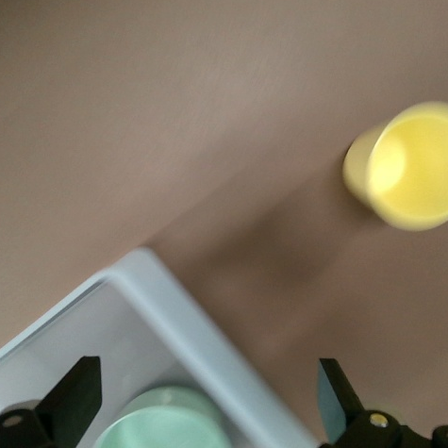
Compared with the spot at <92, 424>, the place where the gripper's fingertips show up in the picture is higher.
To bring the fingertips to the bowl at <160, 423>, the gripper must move 6.0 cm left, 14.0 cm down and 16.9 cm forward.
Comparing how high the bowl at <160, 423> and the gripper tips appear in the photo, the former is lower.
